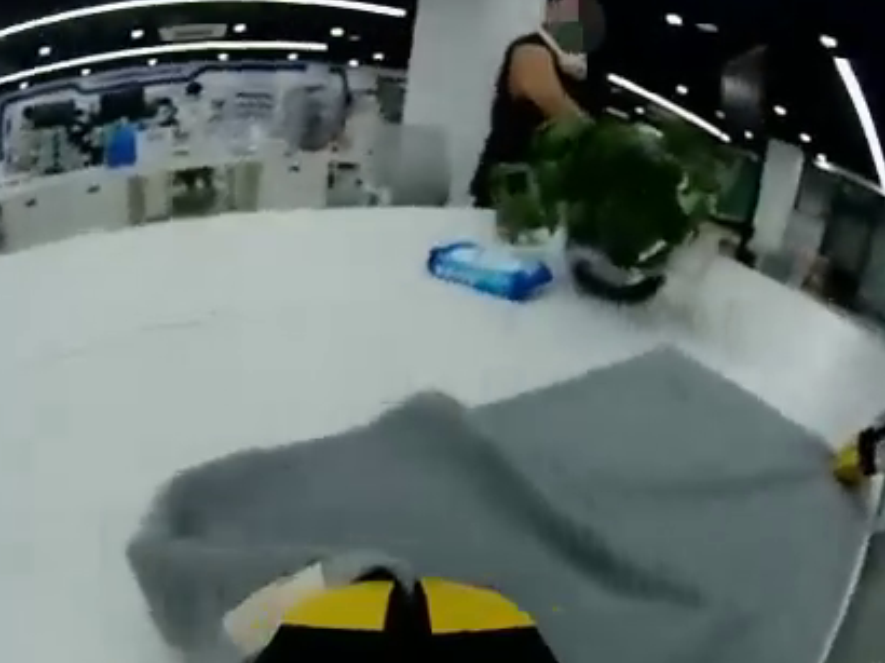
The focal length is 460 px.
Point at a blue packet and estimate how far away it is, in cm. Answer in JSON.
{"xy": [497, 273], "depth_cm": 60.5}
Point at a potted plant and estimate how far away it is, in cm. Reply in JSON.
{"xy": [631, 188], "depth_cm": 54.5}
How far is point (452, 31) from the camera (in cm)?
292.1
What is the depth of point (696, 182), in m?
0.540
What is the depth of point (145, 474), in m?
0.272
